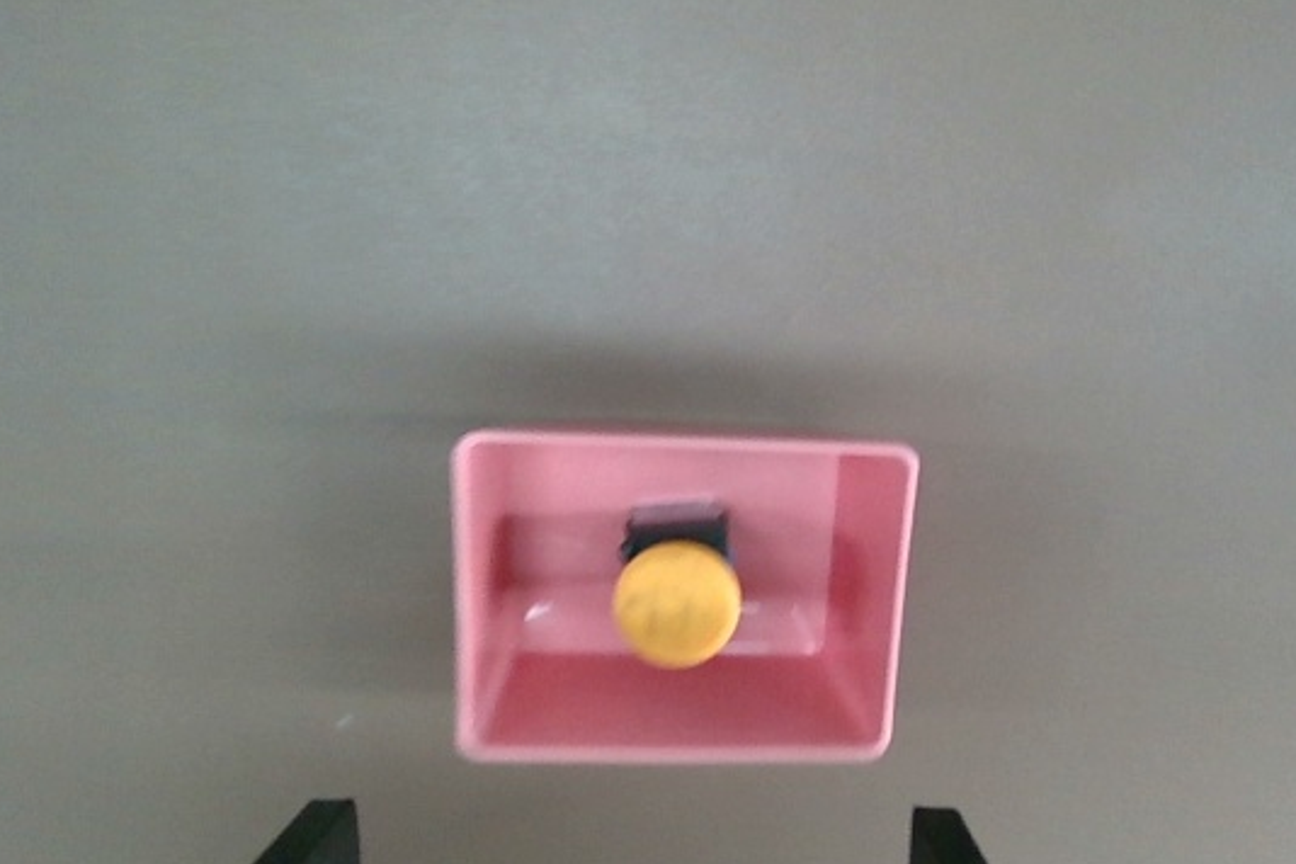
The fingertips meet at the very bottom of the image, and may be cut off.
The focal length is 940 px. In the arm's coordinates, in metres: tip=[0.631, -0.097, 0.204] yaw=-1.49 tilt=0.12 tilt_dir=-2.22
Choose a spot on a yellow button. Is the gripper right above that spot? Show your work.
Yellow button: at (680, 593)
Spot straight below the gripper: (628, 605)
Gap right in the picture ≈ 0.015 m
Gap up in the picture ≈ 0.004 m
Picture right, in the arm's axes = (cos(yaw), sin(yaw)) = (cos(-1.49), sin(-1.49)) = (0.081, -0.997)
Picture up, in the arm's axes = (-sin(yaw), cos(yaw)) = (0.997, 0.081)
Move = gap right × picture right + gap up × picture up = 0.015 × (0.081, -0.997) + 0.004 × (0.997, 0.081) = (0.005, -0.015) m
Target = tip + move = (0.631, -0.097) + (0.005, -0.015) = (0.636, -0.112) m
Length of the move = √(0.005² + (-0.015)²) = 0.016 m
Lined up (within 0.02 m)? 0.016 < 0.02, so yes
